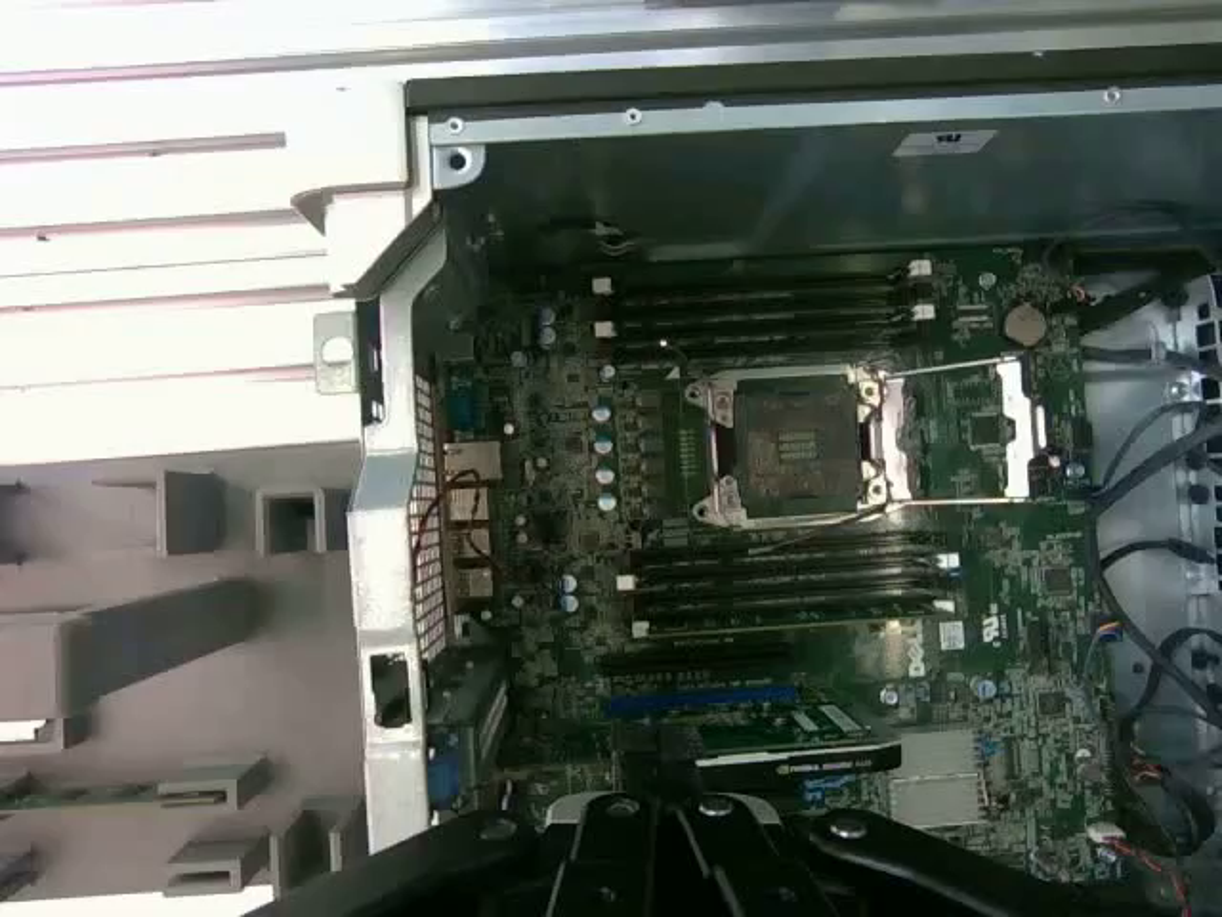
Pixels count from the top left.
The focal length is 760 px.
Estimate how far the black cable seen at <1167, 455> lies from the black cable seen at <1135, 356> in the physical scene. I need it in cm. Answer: 9.3 cm
